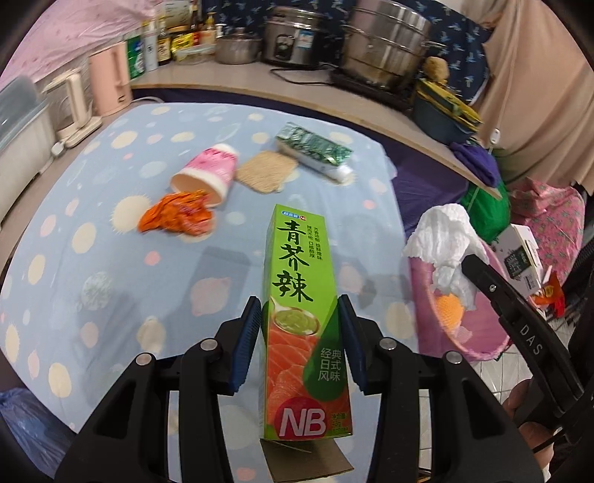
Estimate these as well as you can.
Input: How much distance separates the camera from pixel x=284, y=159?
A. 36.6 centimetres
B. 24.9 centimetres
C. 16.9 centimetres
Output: A
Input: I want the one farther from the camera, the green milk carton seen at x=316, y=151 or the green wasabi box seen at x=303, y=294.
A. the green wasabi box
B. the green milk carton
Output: B
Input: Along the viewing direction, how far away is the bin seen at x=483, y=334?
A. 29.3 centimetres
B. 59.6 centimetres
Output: A
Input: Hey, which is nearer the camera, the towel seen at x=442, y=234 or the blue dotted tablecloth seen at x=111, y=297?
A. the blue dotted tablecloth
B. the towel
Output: B
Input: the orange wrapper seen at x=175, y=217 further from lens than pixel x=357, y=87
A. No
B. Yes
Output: A
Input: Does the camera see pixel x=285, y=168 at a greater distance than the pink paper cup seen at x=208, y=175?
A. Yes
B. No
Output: A
